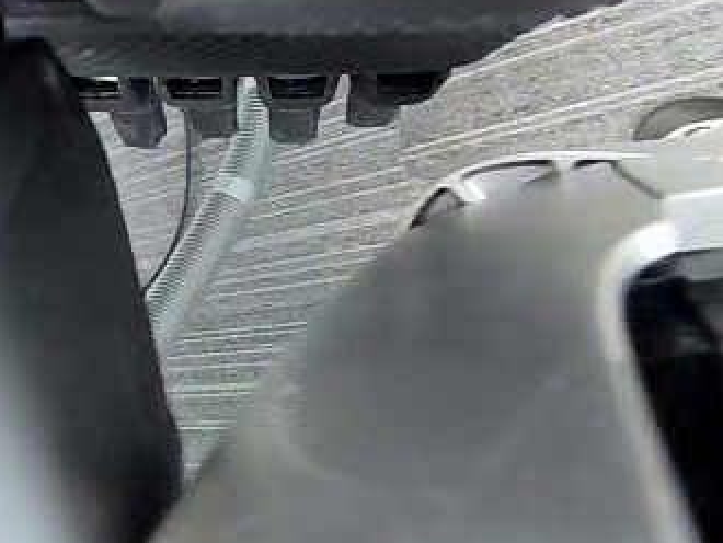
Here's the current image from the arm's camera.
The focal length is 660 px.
Comparing the point at (x=448, y=279) and the point at (x=373, y=174), the smaller distance from the camera belongs to the point at (x=448, y=279).
Measured point to point, the point at (x=437, y=432) and the point at (x=386, y=12) are 41 mm apart.
The distance between the lens and the point at (x=669, y=31) is 562 mm.
From the lens, the point at (x=437, y=432) is about 67 mm away.
Comparing how far the point at (x=386, y=12) and the point at (x=351, y=51) are from the camera, the farther is the point at (x=351, y=51).
The point at (x=373, y=292) appears at a camera distance of 91 mm.
The point at (x=351, y=51) lies at a distance from the point at (x=373, y=174) of about 596 mm.
